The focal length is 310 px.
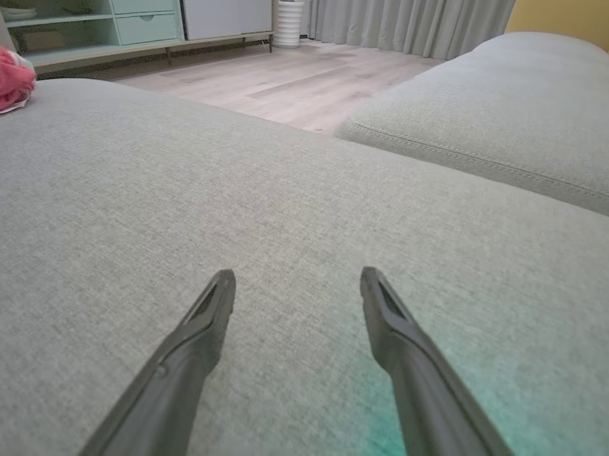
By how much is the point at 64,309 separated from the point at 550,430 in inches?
6.61

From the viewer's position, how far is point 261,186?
191 millimetres

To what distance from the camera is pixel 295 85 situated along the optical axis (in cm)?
198.7

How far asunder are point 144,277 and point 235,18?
278.2 cm

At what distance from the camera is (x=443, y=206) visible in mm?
192

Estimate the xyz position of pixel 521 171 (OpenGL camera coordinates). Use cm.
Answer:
(25.2, 6.5, -37.4)

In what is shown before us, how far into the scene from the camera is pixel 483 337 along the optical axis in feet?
0.370

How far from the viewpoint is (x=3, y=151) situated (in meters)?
0.217

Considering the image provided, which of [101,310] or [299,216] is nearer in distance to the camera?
[101,310]

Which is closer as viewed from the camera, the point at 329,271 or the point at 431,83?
the point at 329,271

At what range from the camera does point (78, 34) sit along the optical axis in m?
1.811

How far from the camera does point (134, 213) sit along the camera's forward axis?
0.160 meters

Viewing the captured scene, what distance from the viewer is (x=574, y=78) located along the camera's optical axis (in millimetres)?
672

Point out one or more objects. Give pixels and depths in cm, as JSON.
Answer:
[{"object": "wood floor", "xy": [280, 83], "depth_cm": 199.5}]

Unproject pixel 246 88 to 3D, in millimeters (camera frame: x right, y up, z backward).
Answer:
(-338, 804, -1859)

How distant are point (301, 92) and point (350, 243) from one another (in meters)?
1.876

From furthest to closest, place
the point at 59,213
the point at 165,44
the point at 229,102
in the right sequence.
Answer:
the point at 165,44 → the point at 229,102 → the point at 59,213

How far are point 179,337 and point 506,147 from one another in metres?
0.439
